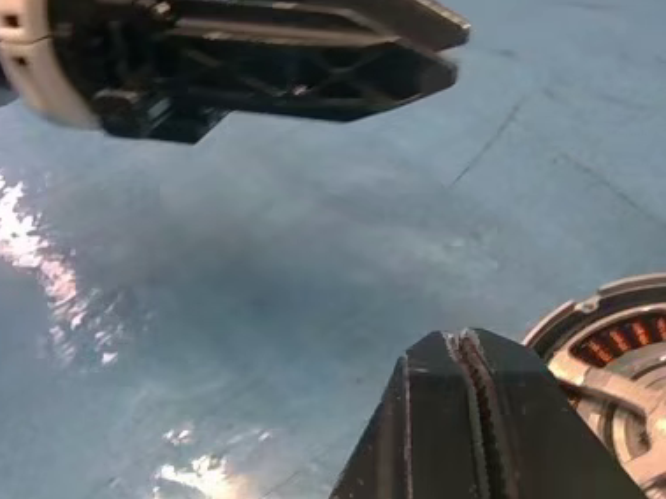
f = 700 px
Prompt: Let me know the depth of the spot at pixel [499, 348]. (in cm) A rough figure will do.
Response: 9

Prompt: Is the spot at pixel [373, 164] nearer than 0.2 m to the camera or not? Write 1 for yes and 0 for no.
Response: 0

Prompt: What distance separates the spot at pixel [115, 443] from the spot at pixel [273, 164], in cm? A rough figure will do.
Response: 14

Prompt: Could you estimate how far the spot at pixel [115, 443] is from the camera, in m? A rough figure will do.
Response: 0.21

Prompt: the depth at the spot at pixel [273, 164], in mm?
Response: 298

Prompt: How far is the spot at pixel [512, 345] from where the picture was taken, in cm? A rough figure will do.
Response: 9

